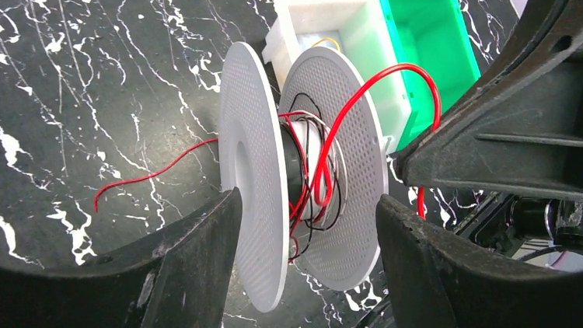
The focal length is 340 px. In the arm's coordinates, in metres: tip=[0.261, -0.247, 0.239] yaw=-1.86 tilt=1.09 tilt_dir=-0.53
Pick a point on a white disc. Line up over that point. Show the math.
White disc: at (252, 157)
Going straight down, the gripper lands at: (284, 199)
Error right in the image ≈ -0.008 m
Error up in the image ≈ 0.028 m
Image right, in the arm's axes = (cos(yaw), sin(yaw)) = (cos(-1.86), sin(-1.86)) = (-0.285, -0.958)
Image up, in the arm's axes = (-sin(yaw), cos(yaw)) = (0.958, -0.285)
Move = error right × image right + error up × image up = -0.008 × (-0.285, -0.958) + 0.028 × (0.958, -0.285) = (0.029, 0.000) m
New position = tip + move = (0.261, -0.247) + (0.029, 0.000) = (0.290, -0.247) m
Distance to move = √(0.029² + 0.000²) = 0.029 m
Already lined up (within 0.02 m)? 0.029 ≥ 0.02, so no
